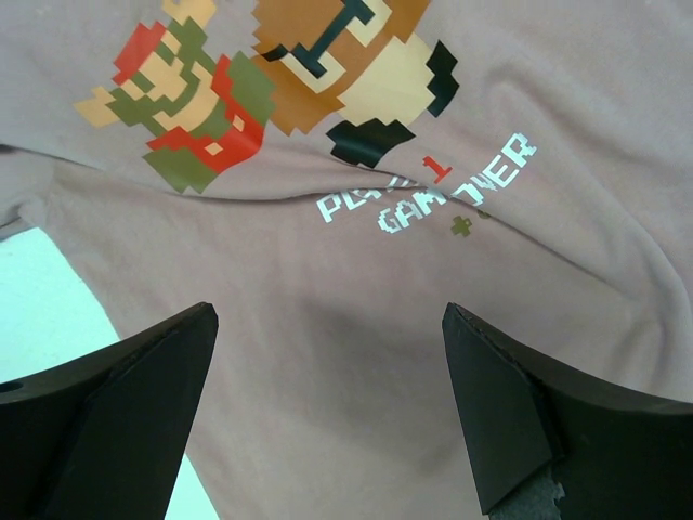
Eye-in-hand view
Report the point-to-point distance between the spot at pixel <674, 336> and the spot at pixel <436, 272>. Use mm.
Straight line: 113 mm.
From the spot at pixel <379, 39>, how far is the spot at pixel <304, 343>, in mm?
The distance is about 163 mm.
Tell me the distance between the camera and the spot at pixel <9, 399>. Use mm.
Somewhere near 64 mm.
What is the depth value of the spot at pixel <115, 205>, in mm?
About 251 mm from the camera.
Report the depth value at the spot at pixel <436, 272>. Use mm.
216 mm, roughly.
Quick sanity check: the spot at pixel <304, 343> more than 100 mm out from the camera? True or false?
True.
